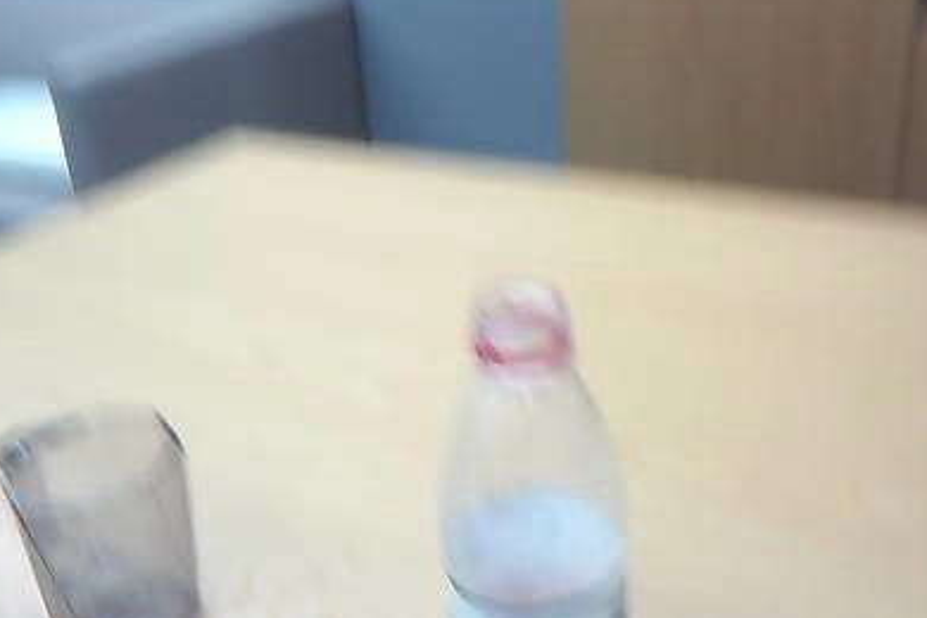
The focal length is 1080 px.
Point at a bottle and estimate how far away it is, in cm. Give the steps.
Location: (531, 514)
Edges: (448, 569), (624, 564)
Span in pixels = sqrt((624 - 448)^2 + (569 - 564)^2) = 176 px
Real span: about 5.9 cm
Depth = focal length * real span / span in pixels = 1080 * 5.9 / 176 = 36.2 cm
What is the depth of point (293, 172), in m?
1.181
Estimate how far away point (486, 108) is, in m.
2.230
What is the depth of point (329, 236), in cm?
100.5
